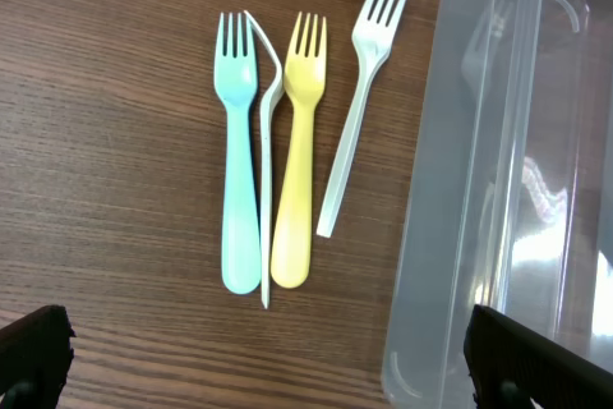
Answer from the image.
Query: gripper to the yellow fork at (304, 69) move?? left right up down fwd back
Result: 21 mm right, 22 mm up, 182 mm forward
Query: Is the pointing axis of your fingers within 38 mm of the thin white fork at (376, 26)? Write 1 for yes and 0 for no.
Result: 0
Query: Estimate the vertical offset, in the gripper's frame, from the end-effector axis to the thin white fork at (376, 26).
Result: 45 mm up
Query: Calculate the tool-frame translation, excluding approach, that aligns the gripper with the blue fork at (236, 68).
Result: 19 mm left, 25 mm up
